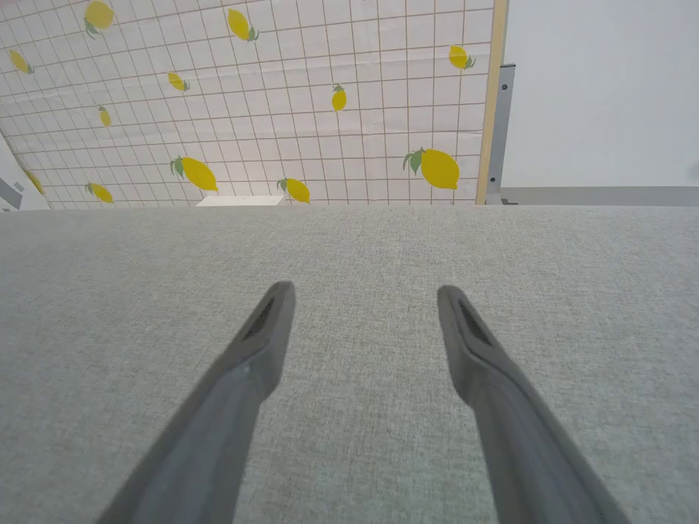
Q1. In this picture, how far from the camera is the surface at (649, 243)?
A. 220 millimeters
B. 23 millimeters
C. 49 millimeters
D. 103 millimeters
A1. A

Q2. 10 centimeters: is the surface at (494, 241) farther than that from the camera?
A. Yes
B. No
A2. A

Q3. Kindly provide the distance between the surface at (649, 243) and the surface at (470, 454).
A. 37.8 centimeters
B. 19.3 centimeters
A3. B

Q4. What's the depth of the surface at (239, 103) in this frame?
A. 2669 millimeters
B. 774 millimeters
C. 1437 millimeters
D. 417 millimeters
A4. B

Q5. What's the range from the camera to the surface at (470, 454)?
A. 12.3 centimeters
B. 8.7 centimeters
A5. A

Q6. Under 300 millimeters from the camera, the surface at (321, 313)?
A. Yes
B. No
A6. A

